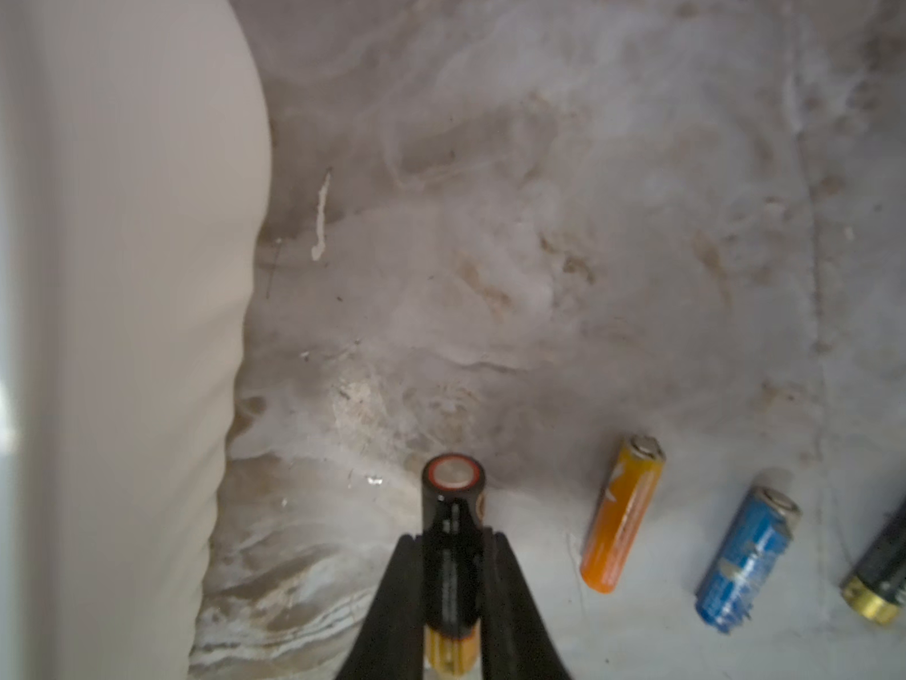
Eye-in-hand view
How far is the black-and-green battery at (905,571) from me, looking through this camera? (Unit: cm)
10.6 cm
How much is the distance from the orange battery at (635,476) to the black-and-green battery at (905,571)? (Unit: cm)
8.4 cm
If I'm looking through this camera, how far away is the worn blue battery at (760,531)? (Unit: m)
0.102 m
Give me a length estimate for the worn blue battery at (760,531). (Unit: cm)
4.3 cm
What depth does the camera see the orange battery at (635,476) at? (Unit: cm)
9.7 cm
